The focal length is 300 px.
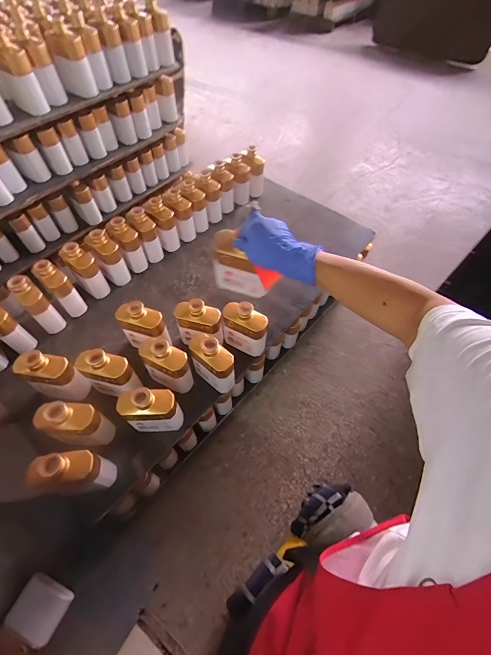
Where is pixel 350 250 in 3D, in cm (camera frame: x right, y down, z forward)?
(40.7, -29.9, 117.6)

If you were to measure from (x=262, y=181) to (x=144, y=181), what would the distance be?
476 mm

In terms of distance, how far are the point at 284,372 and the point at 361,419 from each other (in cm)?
29.9

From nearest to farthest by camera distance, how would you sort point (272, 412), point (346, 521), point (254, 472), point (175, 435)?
point (346, 521), point (175, 435), point (254, 472), point (272, 412)

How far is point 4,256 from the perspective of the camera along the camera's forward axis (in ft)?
3.176

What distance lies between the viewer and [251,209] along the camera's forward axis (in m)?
0.473

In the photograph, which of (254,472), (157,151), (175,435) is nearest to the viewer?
(175,435)

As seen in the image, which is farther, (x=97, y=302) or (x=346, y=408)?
(x=346, y=408)

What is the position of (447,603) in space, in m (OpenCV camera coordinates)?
(0.133, 0.182, 0.200)

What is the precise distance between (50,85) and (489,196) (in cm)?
218.1

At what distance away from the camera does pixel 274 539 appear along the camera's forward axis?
83.3 centimetres

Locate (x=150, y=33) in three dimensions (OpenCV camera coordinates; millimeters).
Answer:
(-319, -981, 1013)

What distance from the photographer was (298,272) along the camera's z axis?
44.3cm

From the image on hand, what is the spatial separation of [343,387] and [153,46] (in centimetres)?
135.2

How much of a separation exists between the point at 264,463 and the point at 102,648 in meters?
0.559

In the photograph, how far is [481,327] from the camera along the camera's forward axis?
11.06 inches

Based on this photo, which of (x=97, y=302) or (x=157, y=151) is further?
(x=157, y=151)

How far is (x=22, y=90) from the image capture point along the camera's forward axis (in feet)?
2.686

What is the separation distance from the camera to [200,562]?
796mm

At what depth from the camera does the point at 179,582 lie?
77.8cm

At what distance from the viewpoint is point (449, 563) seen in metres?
0.214

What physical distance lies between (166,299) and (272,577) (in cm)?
71.9

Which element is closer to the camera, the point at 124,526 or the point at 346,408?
the point at 124,526
